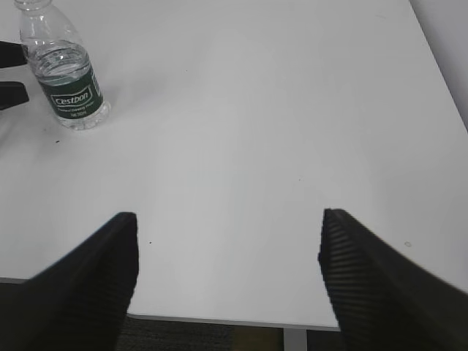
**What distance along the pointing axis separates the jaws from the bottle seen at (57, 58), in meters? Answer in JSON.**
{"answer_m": 0.279}

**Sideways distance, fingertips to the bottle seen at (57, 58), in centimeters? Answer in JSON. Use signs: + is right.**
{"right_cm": -17.0}

